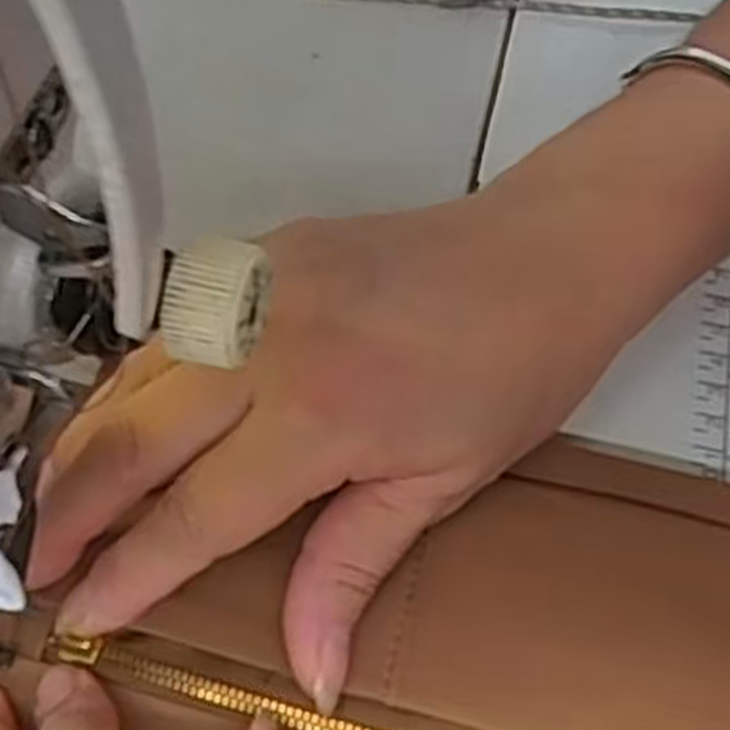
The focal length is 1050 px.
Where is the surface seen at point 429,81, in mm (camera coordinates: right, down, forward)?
(23, -101, 365)

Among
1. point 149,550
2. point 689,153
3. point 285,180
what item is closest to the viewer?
point 149,550

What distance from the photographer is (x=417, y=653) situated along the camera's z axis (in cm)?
25.5

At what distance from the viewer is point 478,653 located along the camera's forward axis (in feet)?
0.834

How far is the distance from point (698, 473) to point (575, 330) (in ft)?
0.198

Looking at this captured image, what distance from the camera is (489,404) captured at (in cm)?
24.0

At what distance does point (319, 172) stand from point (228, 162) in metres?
0.030

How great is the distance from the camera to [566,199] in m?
0.255

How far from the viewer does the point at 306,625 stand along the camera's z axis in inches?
9.72

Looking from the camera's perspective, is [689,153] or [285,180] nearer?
[689,153]

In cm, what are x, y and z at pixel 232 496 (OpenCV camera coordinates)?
(-2.9, 2.8, 23.3)

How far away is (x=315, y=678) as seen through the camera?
9.66 inches

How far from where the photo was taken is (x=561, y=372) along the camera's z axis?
0.252 metres

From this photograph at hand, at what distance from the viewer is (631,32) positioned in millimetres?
371

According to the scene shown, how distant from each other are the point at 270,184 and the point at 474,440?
0.136 meters

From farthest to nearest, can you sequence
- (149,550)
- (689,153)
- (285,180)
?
(285,180) → (689,153) → (149,550)

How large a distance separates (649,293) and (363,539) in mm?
92

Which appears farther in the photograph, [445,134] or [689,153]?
[445,134]

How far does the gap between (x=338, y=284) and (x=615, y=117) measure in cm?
9.8

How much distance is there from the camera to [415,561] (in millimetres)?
264

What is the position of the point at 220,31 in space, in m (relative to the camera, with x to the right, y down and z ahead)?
(-0.054, -0.124, 0.379)

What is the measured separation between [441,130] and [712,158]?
0.112 meters

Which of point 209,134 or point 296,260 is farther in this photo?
point 209,134
